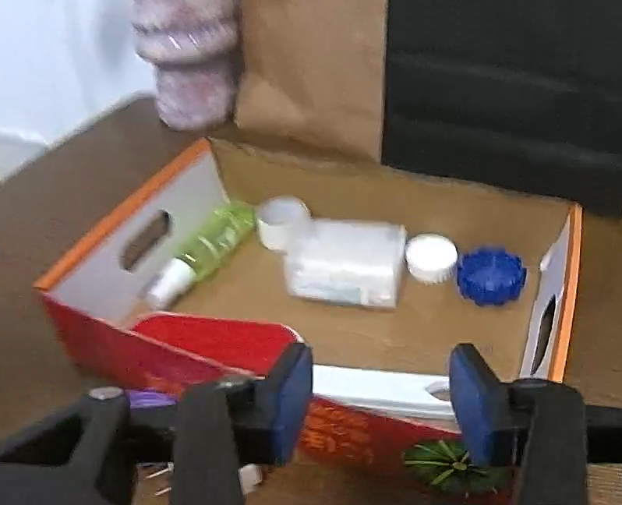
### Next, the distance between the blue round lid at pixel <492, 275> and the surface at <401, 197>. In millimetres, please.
99 millimetres

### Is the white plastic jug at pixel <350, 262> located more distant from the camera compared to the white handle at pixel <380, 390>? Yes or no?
yes

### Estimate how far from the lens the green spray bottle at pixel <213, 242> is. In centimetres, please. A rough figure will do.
48 centimetres

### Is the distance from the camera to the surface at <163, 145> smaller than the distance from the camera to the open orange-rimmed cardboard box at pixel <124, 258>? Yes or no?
no

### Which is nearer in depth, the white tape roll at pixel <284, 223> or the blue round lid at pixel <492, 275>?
the blue round lid

